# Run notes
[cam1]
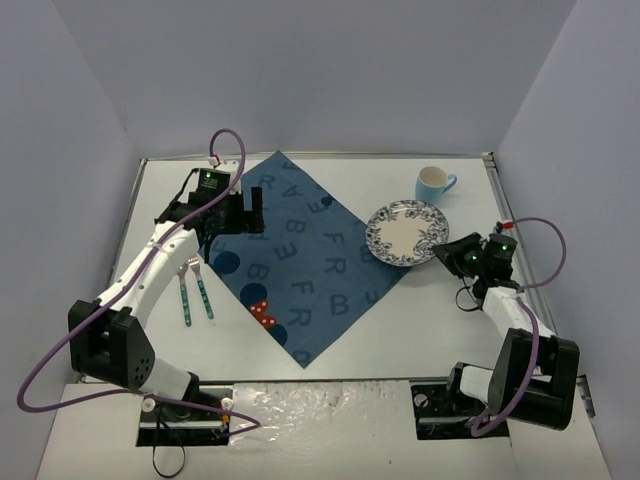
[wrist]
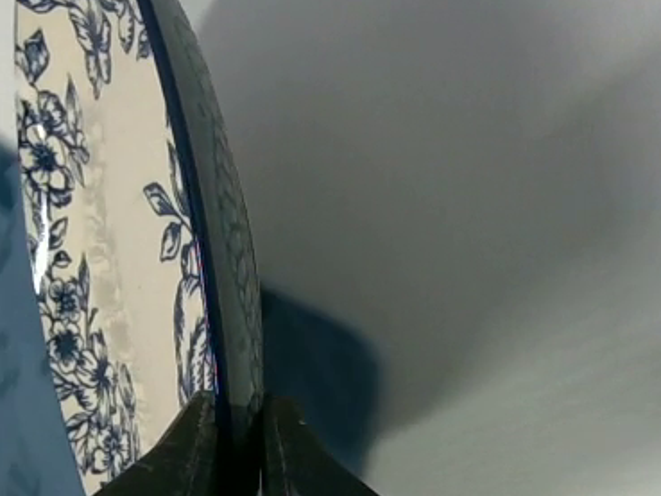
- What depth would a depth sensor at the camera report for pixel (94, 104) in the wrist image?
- Estimated at 214 millimeters.
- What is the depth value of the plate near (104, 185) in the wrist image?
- Around 214 millimeters.
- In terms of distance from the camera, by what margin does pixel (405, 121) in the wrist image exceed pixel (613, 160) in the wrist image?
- Around 41 millimeters deeper.
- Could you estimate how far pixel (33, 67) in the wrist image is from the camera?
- Depth: 240 millimeters.
